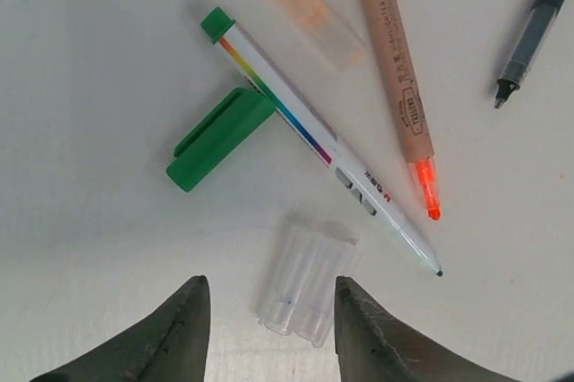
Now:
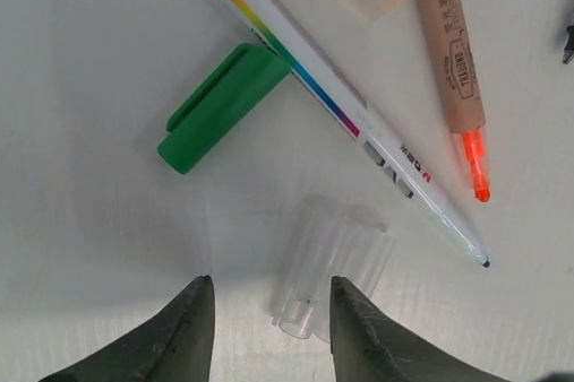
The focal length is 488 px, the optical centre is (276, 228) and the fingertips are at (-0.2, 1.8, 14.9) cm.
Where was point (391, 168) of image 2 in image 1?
[357, 191]
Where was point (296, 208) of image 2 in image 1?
[279, 223]
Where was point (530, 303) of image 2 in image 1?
[479, 309]
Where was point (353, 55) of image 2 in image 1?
[326, 98]
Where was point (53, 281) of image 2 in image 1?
[72, 283]
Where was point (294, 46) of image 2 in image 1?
[279, 91]
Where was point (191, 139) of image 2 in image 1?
[194, 163]
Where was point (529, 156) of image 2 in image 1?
[471, 182]
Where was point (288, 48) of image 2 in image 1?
[274, 92]
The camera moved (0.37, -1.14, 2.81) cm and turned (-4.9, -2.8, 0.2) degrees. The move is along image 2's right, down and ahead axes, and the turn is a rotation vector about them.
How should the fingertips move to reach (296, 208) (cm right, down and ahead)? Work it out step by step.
In image 1: (279, 223)
Lens distortion: small
With the camera's turn undone = (279, 223) rotated by (4.9, 2.8, -0.2) degrees = (303, 181)
Parallax in y = 181 - 208 = -27 px
Pixels from centre = 181 - 228 = -47 px
Depth = (focal length × move down - pixels from centre × move ahead) / parallax = (488 × (-1.14) - (-47) × 2.81) / (-27) = (-556.32 - (-132.07)) / (-27) = -424.25 / (-27) = 15.7 cm
Right of the camera = (x - centre x) × depth / focal length = (296 - 276) × 15.7 / 488 = 0.6 cm
Down from the camera = (y - centre y) × depth / focal length = (208 - 228) × 15.7 / 488 = -0.6 cm
From the fingertips = (right, down, depth) - fingertips = (0.6, -0.6, 15.7) - (-0.2, 1.8, 14.9) = (0.8, -2.4, 0.8) cm
Would closing now pinch that exact spot? no
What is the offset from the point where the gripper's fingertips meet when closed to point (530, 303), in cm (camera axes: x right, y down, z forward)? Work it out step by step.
In image 1: (479, 309)
Lens distortion: small
With the camera's turn undone = (479, 309) rotated by (4.9, 2.8, -0.2) degrees = (505, 267)
Parallax in y = 267 - 303 = -36 px
Pixels from centre = 267 - 228 = 39 px
Depth = (focal length × move down - pixels from centre × move ahead) / parallax = (488 × (-1.14) - 39 × 2.81) / (-36) = (-556.32 - 109.59) / (-36) = -665.91 / (-36) = 18.5 cm
Right of the camera = (x - centre x) × depth / focal length = (530 - 276) × 18.5 / 488 = 9.6 cm
Down from the camera = (y - centre y) × depth / focal length = (303 - 228) × 18.5 / 488 = 2.8 cm
From the fingertips = (right, down, depth) - fingertips = (9.6, 2.8, 18.5) - (-0.2, 1.8, 14.9) = (9.8, 1.0, 3.6) cm
Would closing now pinch that exact spot? no
